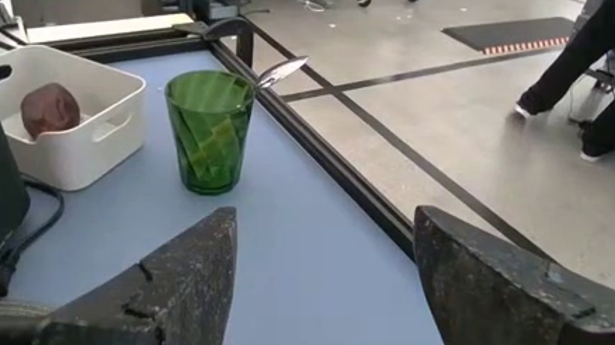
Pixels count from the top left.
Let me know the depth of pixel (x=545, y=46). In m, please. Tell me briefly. Depth: 3.24 m.
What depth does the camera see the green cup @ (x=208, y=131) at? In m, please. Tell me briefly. That's 0.42 m.
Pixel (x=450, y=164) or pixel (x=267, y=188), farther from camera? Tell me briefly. It's pixel (x=450, y=164).
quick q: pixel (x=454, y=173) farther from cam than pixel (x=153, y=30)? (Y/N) Y.
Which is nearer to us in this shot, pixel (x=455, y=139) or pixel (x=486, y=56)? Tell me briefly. Pixel (x=455, y=139) is closest.
